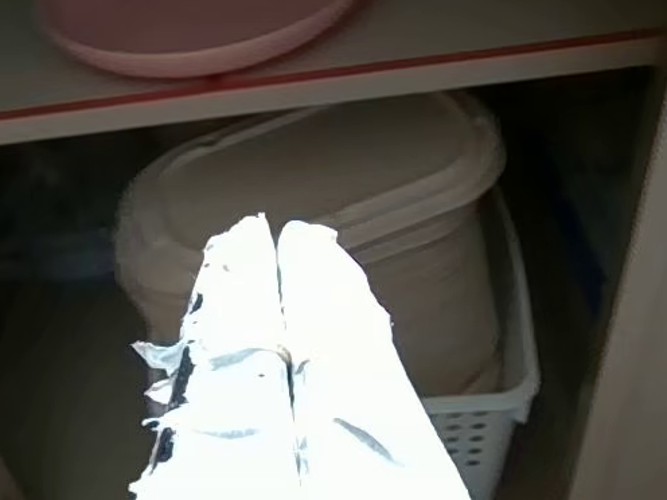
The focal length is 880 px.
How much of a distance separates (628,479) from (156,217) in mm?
318

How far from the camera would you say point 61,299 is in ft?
3.092

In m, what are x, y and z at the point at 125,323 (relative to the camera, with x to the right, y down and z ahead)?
(-0.223, 0.078, 0.914)

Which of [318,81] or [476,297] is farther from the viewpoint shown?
[476,297]

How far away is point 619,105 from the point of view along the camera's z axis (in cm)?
71.6

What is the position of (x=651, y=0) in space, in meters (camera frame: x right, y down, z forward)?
(0.160, -0.127, 0.485)

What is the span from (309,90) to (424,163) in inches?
4.16

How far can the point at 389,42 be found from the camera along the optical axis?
478mm

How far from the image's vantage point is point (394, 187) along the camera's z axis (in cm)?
52.9

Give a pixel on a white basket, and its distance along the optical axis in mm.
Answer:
[483,425], 586 mm

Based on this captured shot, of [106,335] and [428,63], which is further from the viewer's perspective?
[106,335]

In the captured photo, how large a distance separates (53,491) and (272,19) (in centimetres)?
50.3

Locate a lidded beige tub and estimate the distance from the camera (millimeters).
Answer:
(335,176), 542 millimeters

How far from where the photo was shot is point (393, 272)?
550 millimetres

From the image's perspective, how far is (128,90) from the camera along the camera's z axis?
1.521ft

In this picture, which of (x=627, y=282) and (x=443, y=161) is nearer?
(x=627, y=282)

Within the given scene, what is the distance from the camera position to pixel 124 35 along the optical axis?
484 millimetres

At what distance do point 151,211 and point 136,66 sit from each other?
0.399 ft

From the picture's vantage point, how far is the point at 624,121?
0.714 metres
